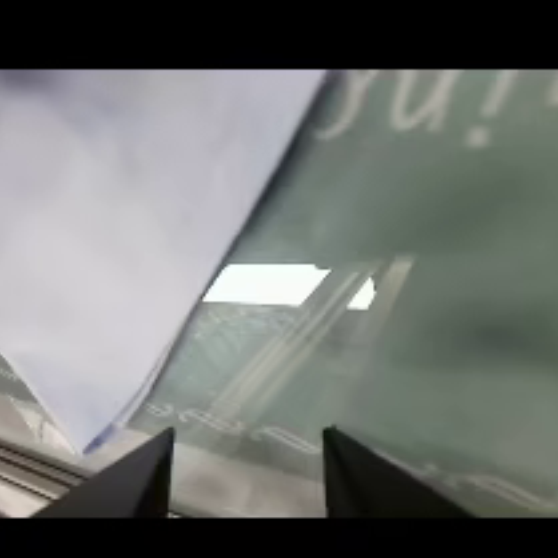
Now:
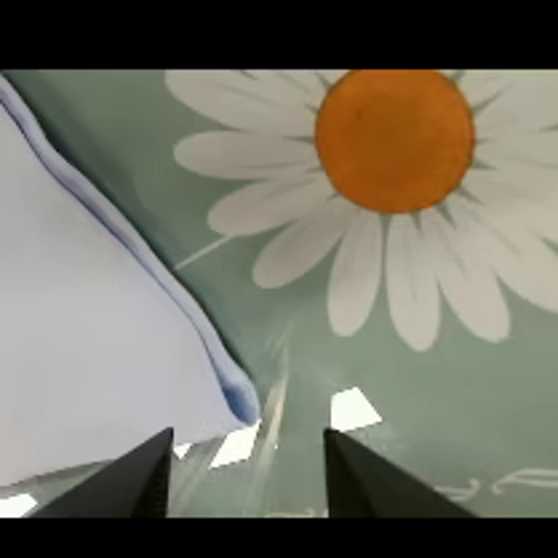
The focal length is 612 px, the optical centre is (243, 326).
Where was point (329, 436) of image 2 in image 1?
on the gripper
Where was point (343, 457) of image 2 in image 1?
on the gripper
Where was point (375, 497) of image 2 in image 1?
on the gripper
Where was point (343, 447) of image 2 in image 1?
on the gripper
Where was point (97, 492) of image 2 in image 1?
on the gripper
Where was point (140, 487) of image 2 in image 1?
on the gripper
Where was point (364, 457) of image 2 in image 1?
on the gripper
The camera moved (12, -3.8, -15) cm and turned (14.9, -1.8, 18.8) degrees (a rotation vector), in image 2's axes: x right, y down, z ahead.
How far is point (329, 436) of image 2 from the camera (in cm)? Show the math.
In image 1: it moves with the camera, so can't triangulate
Depth ≈ 19.1 cm
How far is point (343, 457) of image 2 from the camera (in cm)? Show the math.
In image 1: it moves with the camera, so can't triangulate
Depth ≈ 17.2 cm
